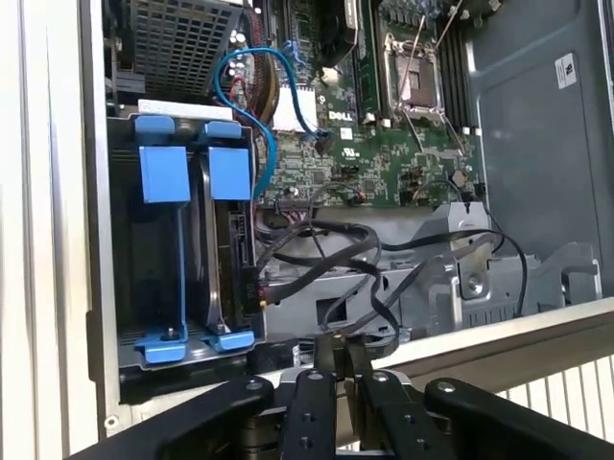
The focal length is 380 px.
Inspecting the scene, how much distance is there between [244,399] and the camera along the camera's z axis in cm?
10.3

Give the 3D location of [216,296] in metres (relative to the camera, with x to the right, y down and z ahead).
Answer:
(-0.045, 0.031, 0.191)

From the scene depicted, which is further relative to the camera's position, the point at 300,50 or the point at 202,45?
the point at 300,50

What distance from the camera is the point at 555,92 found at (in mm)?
379

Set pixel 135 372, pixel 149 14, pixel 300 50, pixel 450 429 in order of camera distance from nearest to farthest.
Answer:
pixel 450 429 < pixel 135 372 < pixel 149 14 < pixel 300 50

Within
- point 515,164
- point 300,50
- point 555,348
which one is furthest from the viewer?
point 515,164

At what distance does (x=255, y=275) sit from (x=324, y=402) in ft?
0.30

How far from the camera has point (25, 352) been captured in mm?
275

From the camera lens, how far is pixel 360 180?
0.38m

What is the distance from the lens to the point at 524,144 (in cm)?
41.4

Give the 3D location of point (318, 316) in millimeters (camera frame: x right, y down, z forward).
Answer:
(9, 57, 265)

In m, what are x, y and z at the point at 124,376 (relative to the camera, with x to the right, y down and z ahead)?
(-0.077, 0.059, 0.158)

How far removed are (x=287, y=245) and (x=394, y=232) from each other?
12.8 centimetres

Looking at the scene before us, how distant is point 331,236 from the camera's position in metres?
0.38

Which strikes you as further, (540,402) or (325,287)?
(540,402)

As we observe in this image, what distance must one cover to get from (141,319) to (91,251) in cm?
16.4

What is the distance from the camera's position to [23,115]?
29.1 centimetres

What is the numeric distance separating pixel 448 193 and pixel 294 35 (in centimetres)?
23.6

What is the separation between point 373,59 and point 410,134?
9.2 cm

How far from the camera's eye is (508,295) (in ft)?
1.14

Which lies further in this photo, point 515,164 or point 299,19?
point 515,164

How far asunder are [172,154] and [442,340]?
0.591ft

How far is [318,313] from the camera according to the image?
0.869 ft
